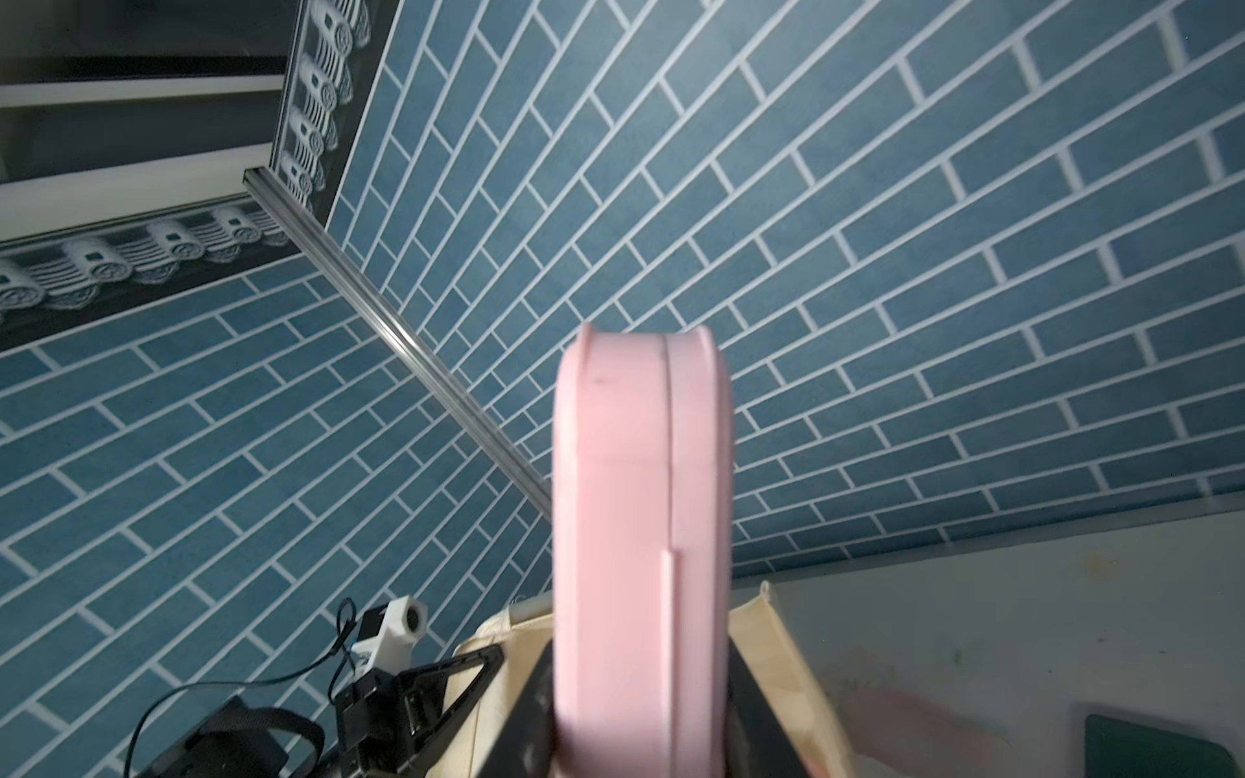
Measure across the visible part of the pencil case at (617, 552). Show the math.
Physical size ≈ 2.9 cm
Edge pixels: (553, 552), (730, 552)
Size in the image = 730 - 553 = 177 px
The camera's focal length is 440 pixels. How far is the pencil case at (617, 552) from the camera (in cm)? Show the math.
Depth = focal length * physical size / size in the image = 440 * 2.9 / 177 = 7.2 cm
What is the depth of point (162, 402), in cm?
53.5
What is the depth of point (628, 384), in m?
0.071
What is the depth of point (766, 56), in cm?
38.8
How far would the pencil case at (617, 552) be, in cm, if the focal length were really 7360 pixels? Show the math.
Depth = focal length * physical size / size in the image = 7360 * 2.9 / 177 = 120.6 cm
